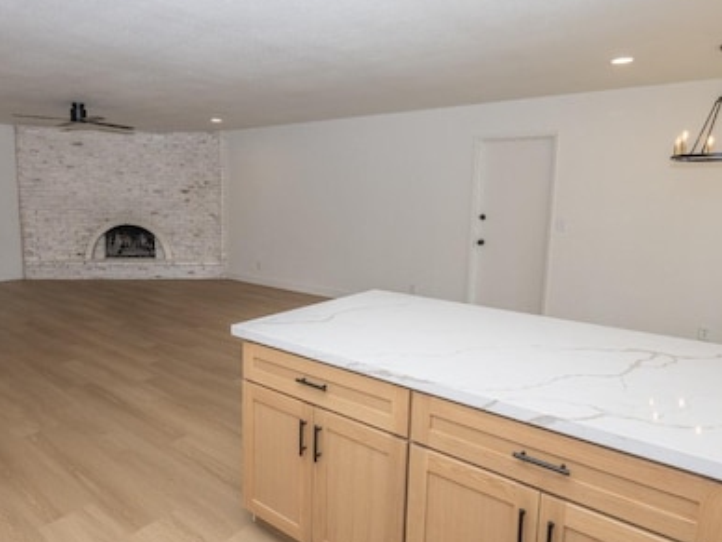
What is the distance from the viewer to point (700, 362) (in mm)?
1686

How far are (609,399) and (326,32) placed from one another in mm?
2612

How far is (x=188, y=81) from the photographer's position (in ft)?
14.2

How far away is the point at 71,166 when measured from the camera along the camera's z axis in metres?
7.79

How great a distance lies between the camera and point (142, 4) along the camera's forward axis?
256 centimetres

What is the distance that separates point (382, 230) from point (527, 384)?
5.05 metres

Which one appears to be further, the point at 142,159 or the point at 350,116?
the point at 142,159

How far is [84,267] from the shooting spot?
7946mm

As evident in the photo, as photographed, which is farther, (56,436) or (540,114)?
(540,114)

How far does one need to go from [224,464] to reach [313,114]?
475 cm

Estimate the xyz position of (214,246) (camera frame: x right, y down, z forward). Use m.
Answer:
(-2.54, -0.42, 8.42)

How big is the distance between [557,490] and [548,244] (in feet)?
13.7

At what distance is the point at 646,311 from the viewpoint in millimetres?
4675

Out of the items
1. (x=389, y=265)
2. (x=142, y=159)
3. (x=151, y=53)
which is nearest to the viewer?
(x=151, y=53)

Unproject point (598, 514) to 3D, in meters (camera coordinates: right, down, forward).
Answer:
(0.59, 0.61, 1.27)

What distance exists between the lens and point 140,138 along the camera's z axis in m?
8.02

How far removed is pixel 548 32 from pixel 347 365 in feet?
8.23

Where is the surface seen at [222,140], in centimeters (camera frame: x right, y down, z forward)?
(-237, -221, 824)

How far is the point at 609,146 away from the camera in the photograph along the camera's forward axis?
4.73 metres

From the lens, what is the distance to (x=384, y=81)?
170 inches

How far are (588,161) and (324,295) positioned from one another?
148 inches

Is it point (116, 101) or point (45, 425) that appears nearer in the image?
point (45, 425)

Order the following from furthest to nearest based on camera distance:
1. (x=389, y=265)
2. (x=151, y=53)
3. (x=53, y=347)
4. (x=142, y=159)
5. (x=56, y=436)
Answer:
(x=142, y=159)
(x=389, y=265)
(x=53, y=347)
(x=151, y=53)
(x=56, y=436)
